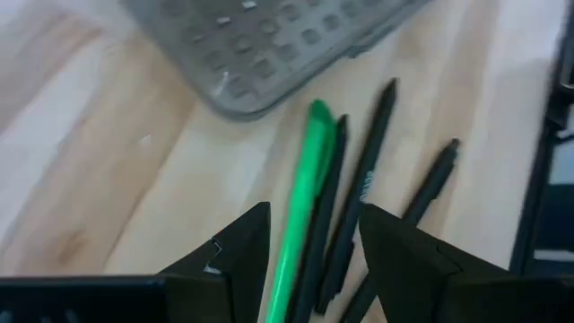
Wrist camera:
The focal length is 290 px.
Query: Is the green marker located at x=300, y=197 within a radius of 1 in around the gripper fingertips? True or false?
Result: false
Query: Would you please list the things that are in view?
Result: There is a green marker, some black pens, a grey item with rows of holes, a wooden surface, a dark item at the right edge and the black gripper fingers.
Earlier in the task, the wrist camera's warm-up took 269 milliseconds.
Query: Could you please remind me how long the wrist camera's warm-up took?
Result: The wrist camera's warm-up took 269 milliseconds.
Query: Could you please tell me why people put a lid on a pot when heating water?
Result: A lid keeps heat and steam in, so the water boils sooner.
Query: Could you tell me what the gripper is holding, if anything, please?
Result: Nothing, as far as can be seen.
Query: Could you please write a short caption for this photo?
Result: A robot gripper hovers over a group of pens on a wooden surface.
